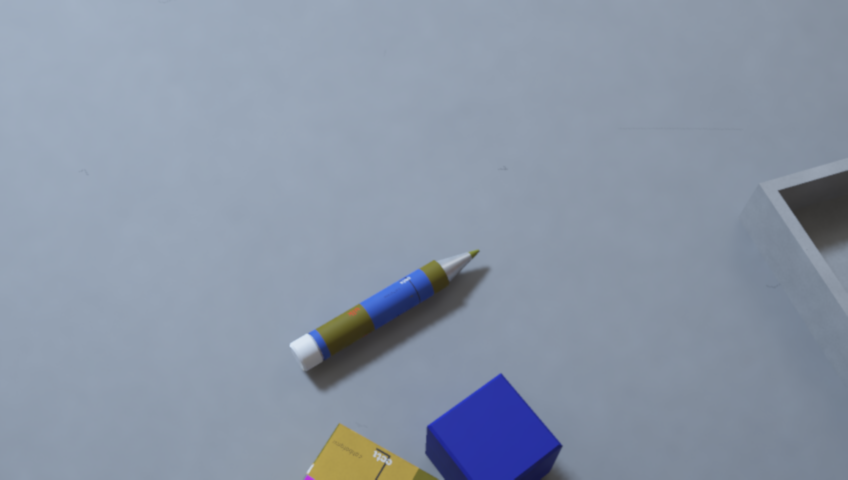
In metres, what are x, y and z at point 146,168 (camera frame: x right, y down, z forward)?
(-0.151, -0.039, 0.457)

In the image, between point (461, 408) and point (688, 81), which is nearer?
point (461, 408)

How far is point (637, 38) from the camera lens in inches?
20.31

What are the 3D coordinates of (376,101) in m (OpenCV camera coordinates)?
(-0.027, -0.080, 0.485)

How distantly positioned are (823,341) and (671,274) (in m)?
0.077

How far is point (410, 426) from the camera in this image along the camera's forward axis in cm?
38.4

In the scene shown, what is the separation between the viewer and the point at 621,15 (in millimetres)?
526

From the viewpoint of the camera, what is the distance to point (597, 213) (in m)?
0.447

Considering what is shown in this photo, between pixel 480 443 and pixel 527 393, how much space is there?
6.0 centimetres

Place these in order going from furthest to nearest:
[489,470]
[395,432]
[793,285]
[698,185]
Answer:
1. [698,185]
2. [793,285]
3. [395,432]
4. [489,470]

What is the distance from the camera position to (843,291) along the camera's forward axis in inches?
15.32

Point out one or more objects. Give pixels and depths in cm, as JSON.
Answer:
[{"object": "marker", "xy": [377, 310], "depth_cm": 39.9}]

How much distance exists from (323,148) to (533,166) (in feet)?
0.384

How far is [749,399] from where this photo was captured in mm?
394

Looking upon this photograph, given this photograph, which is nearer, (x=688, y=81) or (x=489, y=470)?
(x=489, y=470)

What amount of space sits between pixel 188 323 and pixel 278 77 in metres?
0.163

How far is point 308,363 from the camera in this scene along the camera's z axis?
38.8 centimetres

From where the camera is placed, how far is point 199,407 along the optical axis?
0.387 metres
